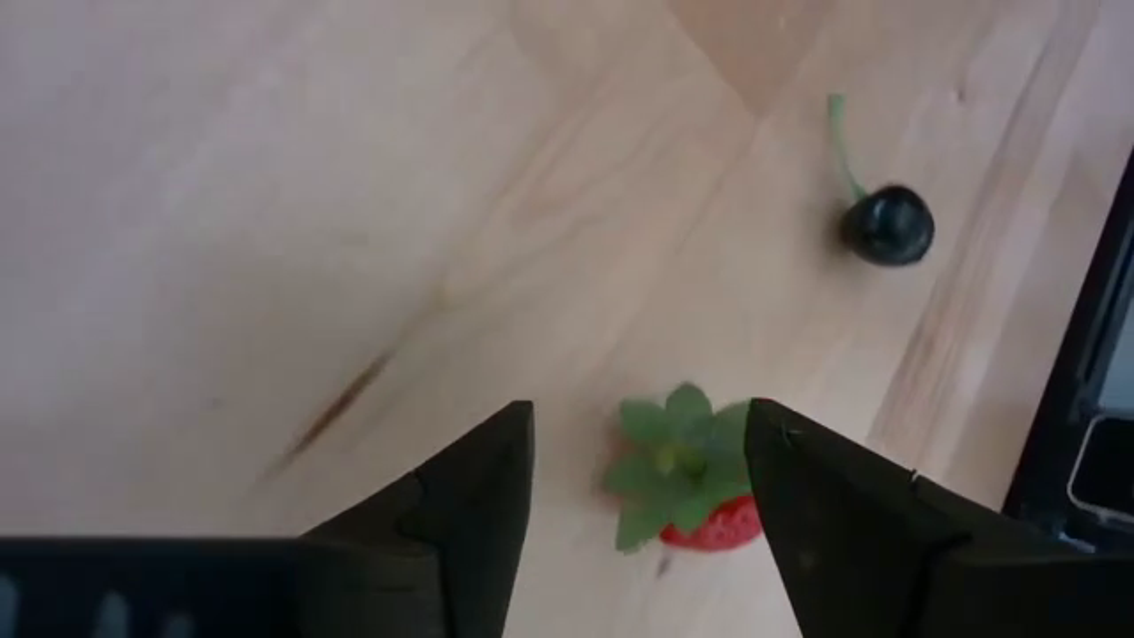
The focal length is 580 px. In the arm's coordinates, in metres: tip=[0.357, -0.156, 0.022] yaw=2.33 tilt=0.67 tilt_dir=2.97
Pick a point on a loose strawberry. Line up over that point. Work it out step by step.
Loose strawberry: pixel (690, 482)
Spot straight below the gripper: (563, 414)
Error right in the picture ~ 0.021 m
Error up in the picture ~ -0.014 m
Picture right, in the arm's axes = (cos(yaw), sin(yaw)) = (cos(2.33), sin(2.33)) = (-0.688, 0.725)
Picture up, in the arm's axes = (-sin(yaw), cos(yaw)) = (-0.725, -0.688)
Move = error right * picture right + error up * picture up = 0.021 * (-0.688, 0.725) + (-0.014) * (-0.725, -0.688) = (-0.004, 0.025) m
Target = tip + move = (0.357, -0.156) + (-0.004, 0.025) = (0.353, -0.131) m
Distance to move = sqrt((-0.004)**2 + 0.025**2) = 0.025 m
Lined up before moving (within 0.02 m)? 0.025 >= 0.02, so no
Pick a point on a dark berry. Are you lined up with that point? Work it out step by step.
Dark berry: pixel (886, 225)
Spot straight below the gripper: (563, 414)
Error right in the picture ~ 0.093 m
Error up in the picture ~ 0.048 m
Picture right, in the arm's axes = (cos(yaw), sin(yaw)) = (cos(2.33), sin(2.33)) = (-0.688, 0.725)
Picture up, in the arm's axes = (-sin(yaw), cos(yaw)) = (-0.725, -0.688)
Move = error right * picture right + error up * picture up = 0.093 * (-0.688, 0.725) + 0.048 * (-0.725, -0.688) = (-0.099, 0.034) m
Target = tip + move = (0.357, -0.156) + (-0.099, 0.034) = (0.258, -0.122) m
Distance to move = sqrt((-0.099)**2 + 0.034**2) = 0.105 m
Lined up (within 0.02 m)? 0.105 >= 0.02, so no
